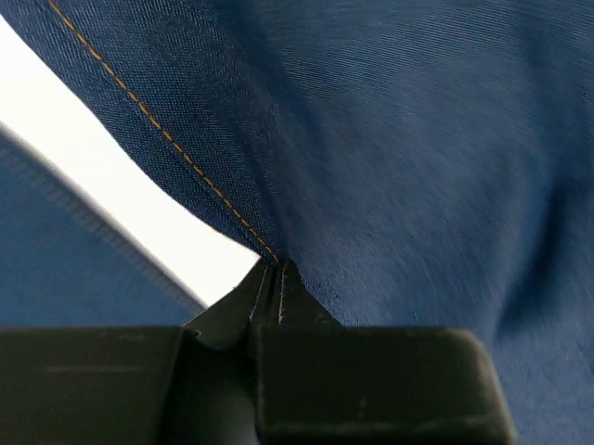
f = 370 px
How far does the camera sit from the spot at pixel x=501, y=28? Round it.
About 11 cm.
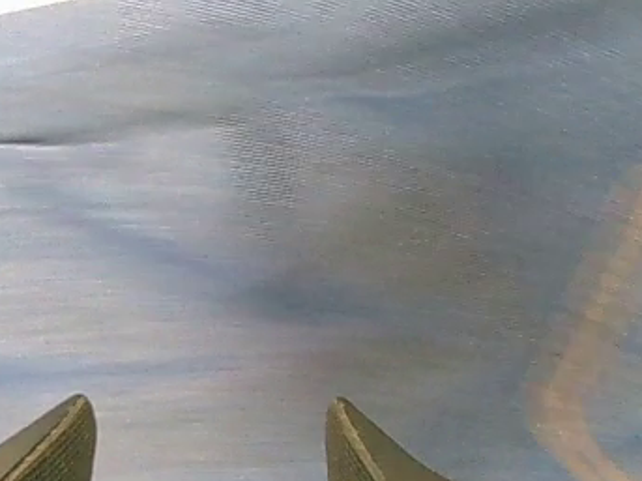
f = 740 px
How far does the camera sit from the spot at pixel x=272, y=160? Round it.
About 20 cm.
